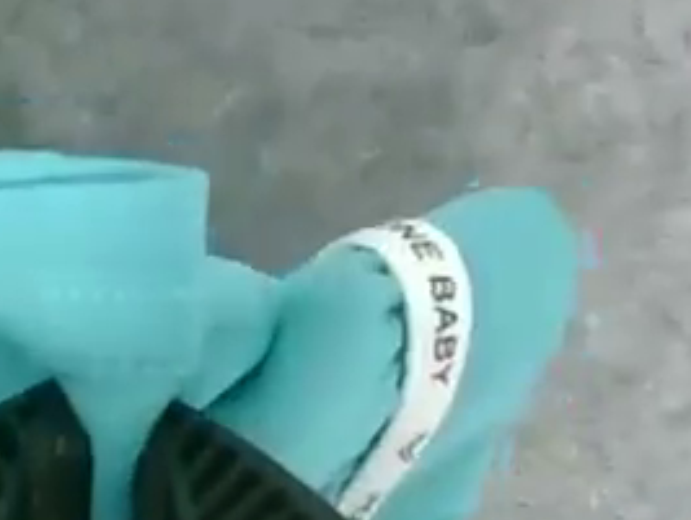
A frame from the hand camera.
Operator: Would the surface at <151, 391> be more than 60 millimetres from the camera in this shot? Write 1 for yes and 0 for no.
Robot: 1
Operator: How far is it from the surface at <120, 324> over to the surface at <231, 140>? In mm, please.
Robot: 111 millimetres
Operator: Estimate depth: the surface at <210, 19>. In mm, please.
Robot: 233 millimetres
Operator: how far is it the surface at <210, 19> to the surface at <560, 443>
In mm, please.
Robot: 118 millimetres
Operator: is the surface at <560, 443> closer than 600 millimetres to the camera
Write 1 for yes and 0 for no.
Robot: 1
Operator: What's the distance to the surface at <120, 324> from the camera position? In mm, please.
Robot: 128 millimetres
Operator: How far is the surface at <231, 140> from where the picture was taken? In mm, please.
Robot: 235 millimetres
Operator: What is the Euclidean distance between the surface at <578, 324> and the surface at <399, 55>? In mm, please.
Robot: 71 millimetres
